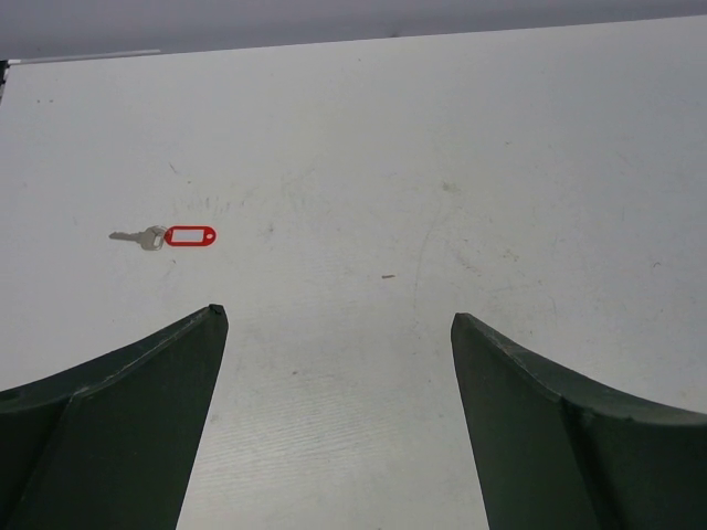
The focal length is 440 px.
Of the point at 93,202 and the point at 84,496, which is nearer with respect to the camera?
the point at 84,496

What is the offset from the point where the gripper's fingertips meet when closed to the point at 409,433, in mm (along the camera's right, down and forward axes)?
(51, 113, 196)

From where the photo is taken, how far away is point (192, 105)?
1.652 feet

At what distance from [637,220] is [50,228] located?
23.57 inches

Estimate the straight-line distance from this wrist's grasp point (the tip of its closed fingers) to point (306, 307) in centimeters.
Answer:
24.6

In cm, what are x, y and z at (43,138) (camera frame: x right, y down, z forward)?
(-33.8, -14.4, 47.1)

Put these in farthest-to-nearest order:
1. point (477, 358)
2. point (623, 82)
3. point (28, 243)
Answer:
point (623, 82), point (28, 243), point (477, 358)

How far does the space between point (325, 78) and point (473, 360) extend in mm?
493

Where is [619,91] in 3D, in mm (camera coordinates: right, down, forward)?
(344, -229, 550)

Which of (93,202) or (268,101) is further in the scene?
(268,101)

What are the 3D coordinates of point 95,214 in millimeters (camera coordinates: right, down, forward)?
(-255, -55, 429)

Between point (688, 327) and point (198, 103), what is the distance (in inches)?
22.15

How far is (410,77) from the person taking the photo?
544 millimetres

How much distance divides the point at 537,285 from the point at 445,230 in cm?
10.2

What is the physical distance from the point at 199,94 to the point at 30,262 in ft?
0.851

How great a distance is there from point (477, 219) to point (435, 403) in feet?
0.639

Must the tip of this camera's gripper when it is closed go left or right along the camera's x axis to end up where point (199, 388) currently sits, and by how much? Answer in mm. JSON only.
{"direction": "left", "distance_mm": 39}

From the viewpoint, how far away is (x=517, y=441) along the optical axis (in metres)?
0.089

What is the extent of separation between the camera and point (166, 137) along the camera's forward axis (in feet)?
1.572

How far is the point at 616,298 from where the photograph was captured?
410 millimetres

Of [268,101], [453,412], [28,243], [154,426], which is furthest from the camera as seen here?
[268,101]

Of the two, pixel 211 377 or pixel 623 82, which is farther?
pixel 623 82

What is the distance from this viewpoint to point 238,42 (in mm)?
564

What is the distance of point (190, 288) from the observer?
15.60 inches

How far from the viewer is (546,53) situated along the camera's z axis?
580 millimetres

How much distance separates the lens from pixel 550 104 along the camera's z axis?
0.534 metres

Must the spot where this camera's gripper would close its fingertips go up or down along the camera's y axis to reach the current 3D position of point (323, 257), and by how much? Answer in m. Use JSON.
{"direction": "up", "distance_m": 0.029}
